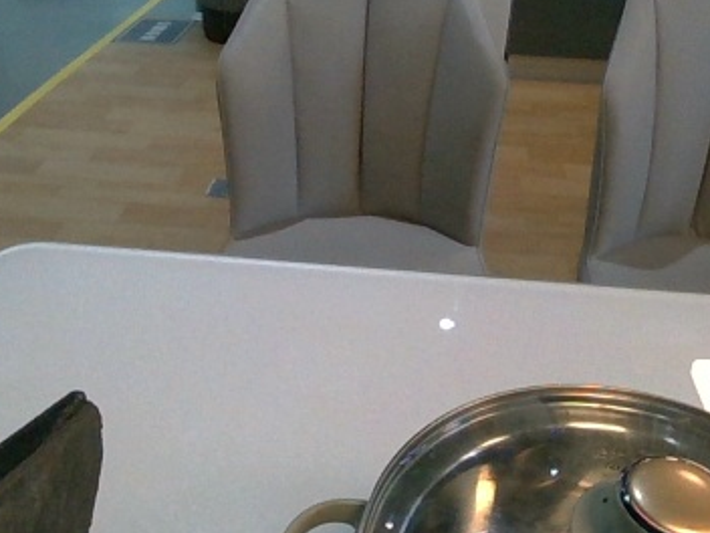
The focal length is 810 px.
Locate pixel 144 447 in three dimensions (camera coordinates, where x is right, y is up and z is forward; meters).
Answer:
(-0.155, -0.133, 0.592)

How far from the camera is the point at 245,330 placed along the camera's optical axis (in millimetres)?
717

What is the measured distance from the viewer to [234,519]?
534mm

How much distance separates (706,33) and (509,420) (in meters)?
1.120

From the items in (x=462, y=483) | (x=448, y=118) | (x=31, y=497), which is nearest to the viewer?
(x=31, y=497)

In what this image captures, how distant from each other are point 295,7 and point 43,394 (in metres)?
0.903

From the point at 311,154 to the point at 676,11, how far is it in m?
0.656

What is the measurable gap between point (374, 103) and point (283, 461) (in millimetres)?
948

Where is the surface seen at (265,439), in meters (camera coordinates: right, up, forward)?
(-0.067, -0.129, 0.603)

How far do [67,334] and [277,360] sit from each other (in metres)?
0.189

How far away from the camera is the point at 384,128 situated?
56.61 inches

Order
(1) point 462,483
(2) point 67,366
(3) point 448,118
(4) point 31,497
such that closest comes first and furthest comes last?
(4) point 31,497, (1) point 462,483, (2) point 67,366, (3) point 448,118

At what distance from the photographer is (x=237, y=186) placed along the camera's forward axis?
1405 millimetres

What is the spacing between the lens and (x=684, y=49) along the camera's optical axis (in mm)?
1299

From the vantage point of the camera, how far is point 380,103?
4.662 ft

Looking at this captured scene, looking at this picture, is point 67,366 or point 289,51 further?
point 289,51

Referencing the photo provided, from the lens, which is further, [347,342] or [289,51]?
[289,51]

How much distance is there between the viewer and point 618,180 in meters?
1.333

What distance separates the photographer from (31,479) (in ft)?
0.270

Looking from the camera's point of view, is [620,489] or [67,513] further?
[620,489]

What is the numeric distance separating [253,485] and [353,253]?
85.8cm

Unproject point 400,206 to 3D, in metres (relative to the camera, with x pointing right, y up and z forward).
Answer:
(0.084, 0.110, 1.494)

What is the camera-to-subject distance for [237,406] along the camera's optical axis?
634 mm
